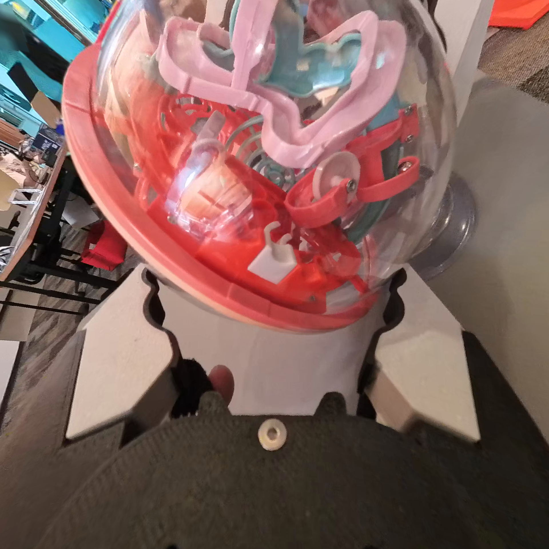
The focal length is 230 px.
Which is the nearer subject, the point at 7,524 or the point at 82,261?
the point at 7,524

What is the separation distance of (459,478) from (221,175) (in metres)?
0.087

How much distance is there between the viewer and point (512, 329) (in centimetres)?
13.1

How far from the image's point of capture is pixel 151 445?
47mm

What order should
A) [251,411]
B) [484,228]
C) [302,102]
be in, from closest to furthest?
[302,102] < [484,228] < [251,411]

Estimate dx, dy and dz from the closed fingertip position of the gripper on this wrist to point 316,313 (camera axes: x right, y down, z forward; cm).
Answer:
(1.5, 2.9, -7.1)

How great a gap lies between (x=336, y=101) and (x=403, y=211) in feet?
0.139

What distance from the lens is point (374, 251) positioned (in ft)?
0.270

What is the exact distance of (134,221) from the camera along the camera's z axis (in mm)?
64

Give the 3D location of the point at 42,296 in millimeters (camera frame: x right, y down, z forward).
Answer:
(-3821, 356, 3797)

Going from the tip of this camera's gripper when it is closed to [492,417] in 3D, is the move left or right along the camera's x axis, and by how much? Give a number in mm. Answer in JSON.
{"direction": "right", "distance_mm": 53}

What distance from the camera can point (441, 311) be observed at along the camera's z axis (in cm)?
8.7

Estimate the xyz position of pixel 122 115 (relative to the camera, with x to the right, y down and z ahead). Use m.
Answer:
(-0.044, -0.047, 0.068)

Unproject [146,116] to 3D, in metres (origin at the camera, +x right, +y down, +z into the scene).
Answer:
(-0.037, -0.045, 0.066)

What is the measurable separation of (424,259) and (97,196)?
0.622 ft

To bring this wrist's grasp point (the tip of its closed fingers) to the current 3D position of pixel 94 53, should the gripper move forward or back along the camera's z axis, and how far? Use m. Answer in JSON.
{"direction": "back", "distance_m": 0.073}

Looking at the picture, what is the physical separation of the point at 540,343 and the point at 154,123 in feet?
0.662

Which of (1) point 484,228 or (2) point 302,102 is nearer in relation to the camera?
(2) point 302,102

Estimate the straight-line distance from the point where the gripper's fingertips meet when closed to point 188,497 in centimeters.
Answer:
12.5

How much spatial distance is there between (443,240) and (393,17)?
13.6cm

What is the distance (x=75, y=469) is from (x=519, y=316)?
0.653 ft

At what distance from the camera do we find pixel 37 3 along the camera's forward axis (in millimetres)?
4416

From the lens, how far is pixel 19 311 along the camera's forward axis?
3.788 m

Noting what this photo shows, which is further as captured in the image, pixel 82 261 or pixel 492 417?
pixel 82 261

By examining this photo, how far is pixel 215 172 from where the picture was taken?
0.063m

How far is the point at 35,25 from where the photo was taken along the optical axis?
4440 millimetres

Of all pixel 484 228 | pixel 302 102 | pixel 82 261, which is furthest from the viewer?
pixel 82 261
